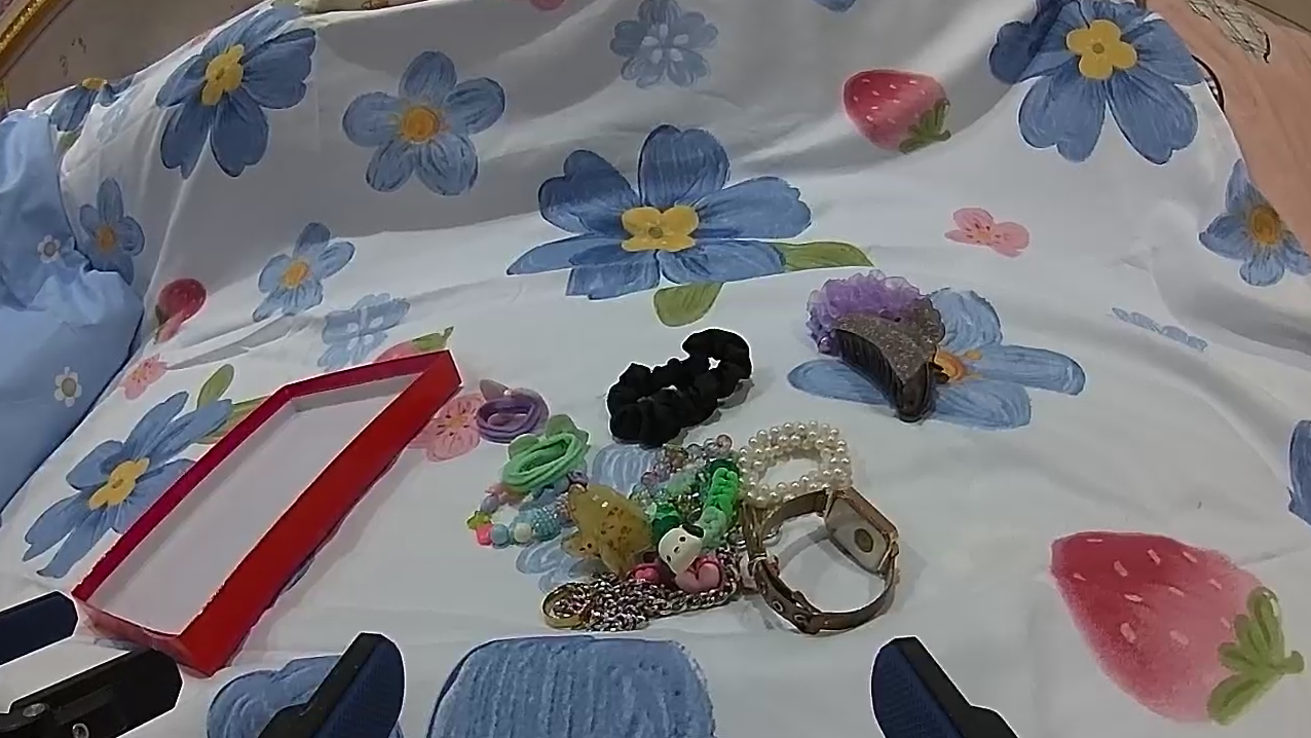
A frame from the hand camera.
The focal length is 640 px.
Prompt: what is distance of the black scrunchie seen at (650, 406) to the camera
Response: Around 34.1 cm

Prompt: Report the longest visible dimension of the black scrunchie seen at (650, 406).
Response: Around 9.0 cm

